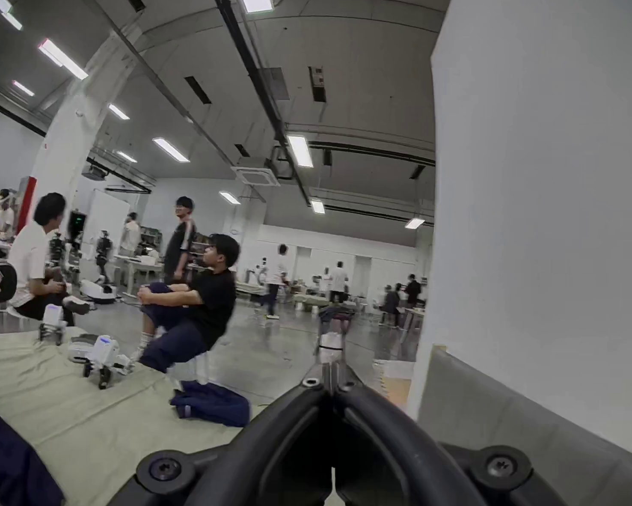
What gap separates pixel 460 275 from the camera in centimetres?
93.8

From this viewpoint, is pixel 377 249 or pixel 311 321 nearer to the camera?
pixel 311 321

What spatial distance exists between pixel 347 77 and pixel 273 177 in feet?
9.57

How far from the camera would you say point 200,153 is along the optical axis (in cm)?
822.0

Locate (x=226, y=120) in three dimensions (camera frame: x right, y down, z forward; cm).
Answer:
(-277.6, -404.2, 651.5)

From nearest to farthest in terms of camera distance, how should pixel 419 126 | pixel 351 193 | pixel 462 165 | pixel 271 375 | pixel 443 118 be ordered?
1. pixel 462 165
2. pixel 443 118
3. pixel 271 375
4. pixel 419 126
5. pixel 351 193

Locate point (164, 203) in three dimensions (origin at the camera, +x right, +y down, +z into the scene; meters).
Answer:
(-6.525, -2.117, 9.087)

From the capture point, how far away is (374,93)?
4.76m

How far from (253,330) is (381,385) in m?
2.49

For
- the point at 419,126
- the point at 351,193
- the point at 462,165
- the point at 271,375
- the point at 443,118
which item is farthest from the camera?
the point at 351,193

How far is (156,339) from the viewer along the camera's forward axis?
1179 mm

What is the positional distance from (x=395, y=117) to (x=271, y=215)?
17.441ft

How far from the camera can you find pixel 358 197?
9.37 meters

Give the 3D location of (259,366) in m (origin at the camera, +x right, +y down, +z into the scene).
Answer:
(-0.643, 1.249, 2.483)

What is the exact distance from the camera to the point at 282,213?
28.559 feet

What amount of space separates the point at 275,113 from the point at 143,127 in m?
6.54

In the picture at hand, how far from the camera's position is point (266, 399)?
1.74m

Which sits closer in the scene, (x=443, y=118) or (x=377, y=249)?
(x=443, y=118)

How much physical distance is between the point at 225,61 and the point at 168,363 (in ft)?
19.23

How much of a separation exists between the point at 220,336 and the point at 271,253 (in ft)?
23.01

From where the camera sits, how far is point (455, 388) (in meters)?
0.58

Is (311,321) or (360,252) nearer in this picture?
(311,321)

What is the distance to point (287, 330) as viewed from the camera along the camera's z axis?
178.71 inches
